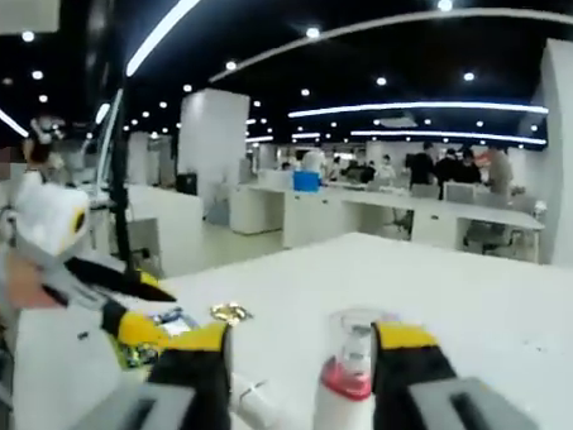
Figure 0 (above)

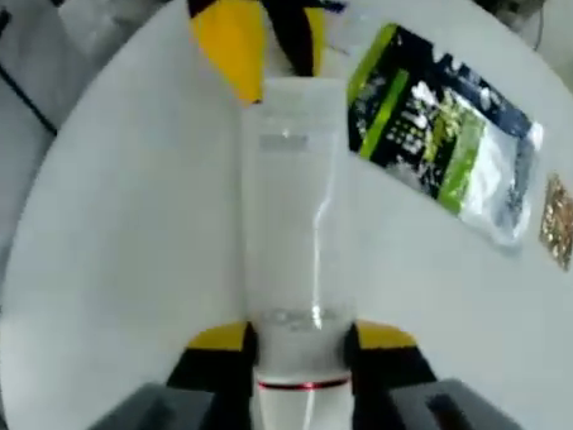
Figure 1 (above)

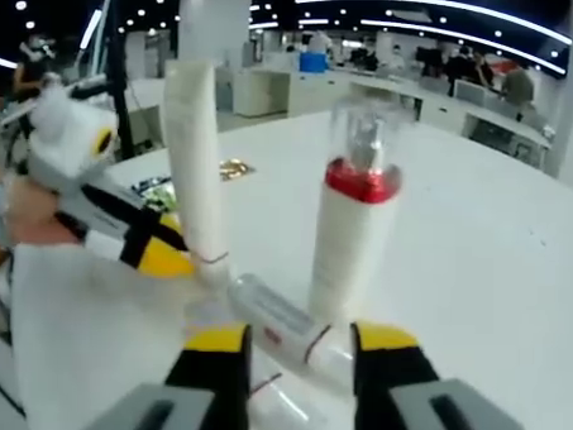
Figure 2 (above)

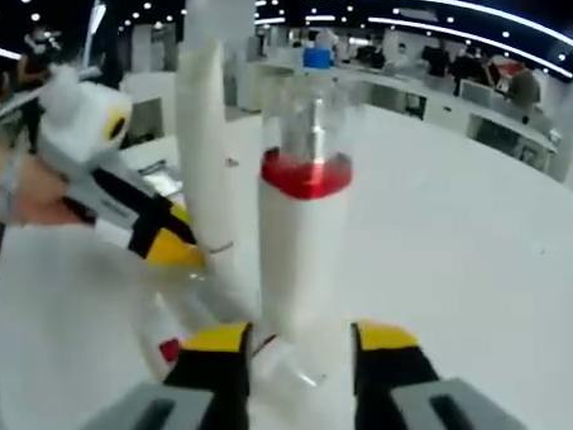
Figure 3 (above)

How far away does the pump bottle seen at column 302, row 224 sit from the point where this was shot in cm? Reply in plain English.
Looks like 12 centimetres.
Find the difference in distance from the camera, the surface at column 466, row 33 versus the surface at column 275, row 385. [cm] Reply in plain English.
About 263 centimetres further away.
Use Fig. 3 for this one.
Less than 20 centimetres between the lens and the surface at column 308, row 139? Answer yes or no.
Yes.
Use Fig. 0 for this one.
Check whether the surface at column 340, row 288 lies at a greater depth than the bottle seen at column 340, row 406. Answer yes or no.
Yes.
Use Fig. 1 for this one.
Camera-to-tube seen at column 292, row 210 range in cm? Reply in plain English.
The depth is 11 centimetres.
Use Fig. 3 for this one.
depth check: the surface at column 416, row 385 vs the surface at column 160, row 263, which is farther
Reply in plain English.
It's the surface at column 160, row 263.
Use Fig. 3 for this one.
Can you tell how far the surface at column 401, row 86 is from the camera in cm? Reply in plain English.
Somewhere near 203 centimetres.
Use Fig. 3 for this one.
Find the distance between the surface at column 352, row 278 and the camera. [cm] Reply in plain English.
Estimated at 24 centimetres.
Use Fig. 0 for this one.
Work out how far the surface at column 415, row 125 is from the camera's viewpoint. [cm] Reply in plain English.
I'd estimate 427 centimetres.
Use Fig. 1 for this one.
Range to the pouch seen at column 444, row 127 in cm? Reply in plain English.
I'd say 14 centimetres.
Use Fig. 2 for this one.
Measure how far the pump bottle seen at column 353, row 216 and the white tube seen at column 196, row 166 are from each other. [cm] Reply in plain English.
roughly 11 centimetres
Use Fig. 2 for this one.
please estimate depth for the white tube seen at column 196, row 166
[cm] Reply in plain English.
It's about 17 centimetres away.
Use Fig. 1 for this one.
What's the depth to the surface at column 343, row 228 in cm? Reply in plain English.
It's 11 centimetres away.
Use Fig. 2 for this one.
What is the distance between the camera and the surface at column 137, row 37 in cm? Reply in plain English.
About 346 centimetres from the camera.
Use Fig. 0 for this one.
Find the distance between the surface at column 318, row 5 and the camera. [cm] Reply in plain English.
Close to 203 centimetres.
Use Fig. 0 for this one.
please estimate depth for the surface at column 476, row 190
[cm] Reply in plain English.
Estimated at 241 centimetres.
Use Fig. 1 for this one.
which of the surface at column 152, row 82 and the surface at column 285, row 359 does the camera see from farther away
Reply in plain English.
Probably the surface at column 152, row 82.
